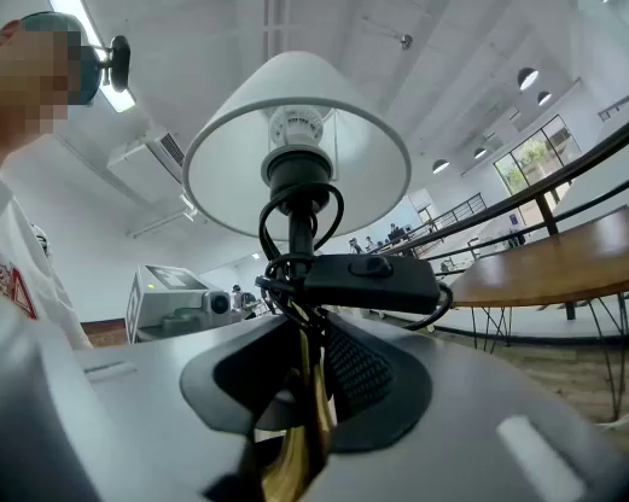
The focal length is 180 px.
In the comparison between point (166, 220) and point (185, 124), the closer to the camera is point (185, 124).
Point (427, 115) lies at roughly 3.36 meters from the camera.
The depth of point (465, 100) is 2.93 meters.
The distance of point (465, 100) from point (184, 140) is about 6.32 meters.
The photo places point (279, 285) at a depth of 0.11 meters.
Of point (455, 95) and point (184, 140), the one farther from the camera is point (455, 95).
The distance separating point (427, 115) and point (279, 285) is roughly 5.48 meters.
